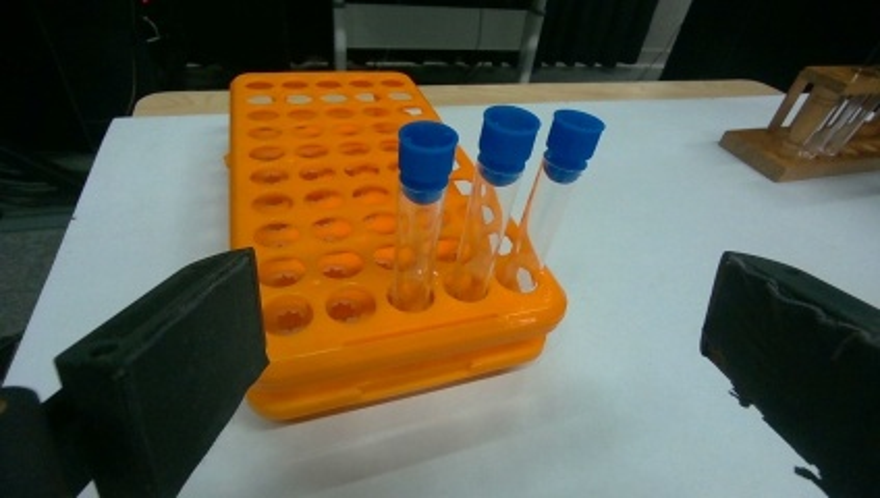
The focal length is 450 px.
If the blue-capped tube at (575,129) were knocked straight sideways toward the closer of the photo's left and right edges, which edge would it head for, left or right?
right
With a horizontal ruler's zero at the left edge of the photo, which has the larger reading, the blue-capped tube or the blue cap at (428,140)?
the blue-capped tube
